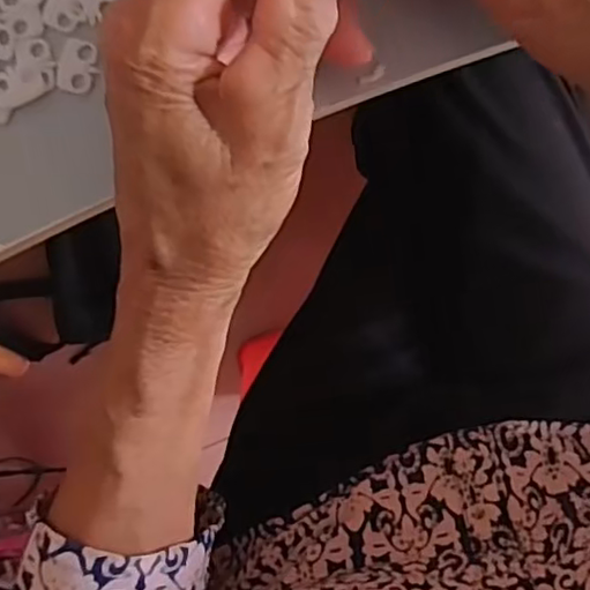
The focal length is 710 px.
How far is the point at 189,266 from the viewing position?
8.41 inches

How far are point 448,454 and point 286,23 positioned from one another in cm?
22.6

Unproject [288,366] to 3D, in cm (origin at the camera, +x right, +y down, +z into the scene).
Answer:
(-0.3, 4.7, 46.6)

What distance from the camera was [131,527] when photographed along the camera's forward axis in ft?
0.84

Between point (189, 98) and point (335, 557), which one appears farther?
point (335, 557)

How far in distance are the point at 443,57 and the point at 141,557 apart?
0.21 meters

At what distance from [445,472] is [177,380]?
0.16 m

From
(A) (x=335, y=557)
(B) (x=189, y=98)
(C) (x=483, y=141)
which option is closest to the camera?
(B) (x=189, y=98)

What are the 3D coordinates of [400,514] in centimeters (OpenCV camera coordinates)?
(5.1, 10.5, 33.4)

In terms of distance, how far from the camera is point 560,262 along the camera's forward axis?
392mm

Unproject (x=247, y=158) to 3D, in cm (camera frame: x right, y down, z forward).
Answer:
(-1.2, -3.7, 19.5)

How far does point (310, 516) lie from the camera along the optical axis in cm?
35.2

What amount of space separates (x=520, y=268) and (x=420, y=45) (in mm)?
187

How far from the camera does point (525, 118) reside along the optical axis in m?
0.41

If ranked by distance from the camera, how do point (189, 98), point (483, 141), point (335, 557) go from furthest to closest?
point (483, 141) → point (335, 557) → point (189, 98)

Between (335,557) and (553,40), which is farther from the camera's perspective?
(335,557)

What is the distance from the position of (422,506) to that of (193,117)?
222mm

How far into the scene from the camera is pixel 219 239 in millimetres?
207

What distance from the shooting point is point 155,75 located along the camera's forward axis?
191 millimetres

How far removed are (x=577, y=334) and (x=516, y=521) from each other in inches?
4.69

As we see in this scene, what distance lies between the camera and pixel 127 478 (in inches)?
9.77

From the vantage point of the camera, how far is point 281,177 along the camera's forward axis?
20.2cm

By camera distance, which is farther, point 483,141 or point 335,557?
point 483,141
